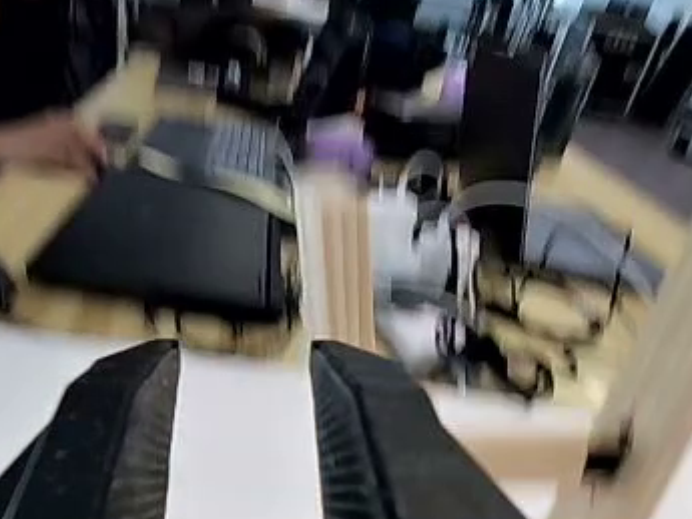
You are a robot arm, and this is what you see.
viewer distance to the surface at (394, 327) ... 61.8 centimeters
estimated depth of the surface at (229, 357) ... 54.3 centimeters
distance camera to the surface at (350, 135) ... 112.4 centimeters
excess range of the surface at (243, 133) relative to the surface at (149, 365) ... 110.7 centimeters
